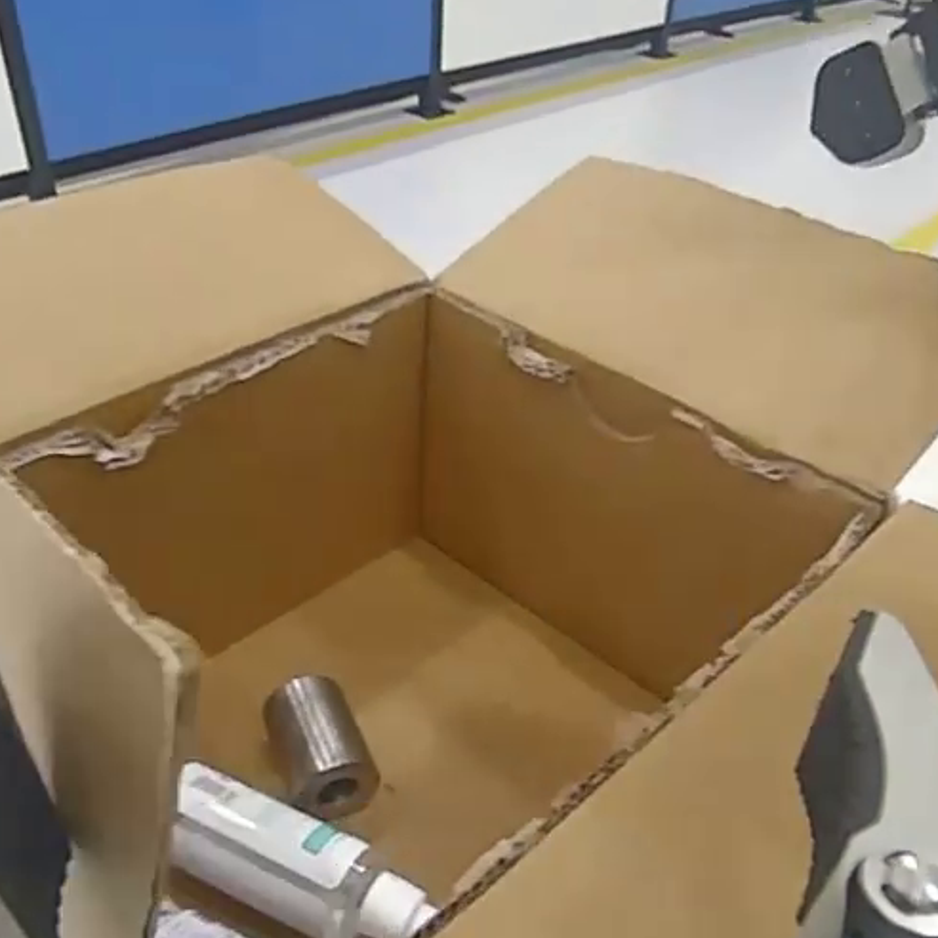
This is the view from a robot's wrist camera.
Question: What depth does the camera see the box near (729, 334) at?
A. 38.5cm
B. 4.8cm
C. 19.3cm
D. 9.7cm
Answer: A.

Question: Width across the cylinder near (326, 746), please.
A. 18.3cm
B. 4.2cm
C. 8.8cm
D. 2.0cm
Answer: B.

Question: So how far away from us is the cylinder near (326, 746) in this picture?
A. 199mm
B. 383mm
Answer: B.

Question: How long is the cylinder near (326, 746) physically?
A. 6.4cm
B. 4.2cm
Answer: A.

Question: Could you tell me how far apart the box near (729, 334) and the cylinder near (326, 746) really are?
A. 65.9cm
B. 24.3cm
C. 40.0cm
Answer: B.

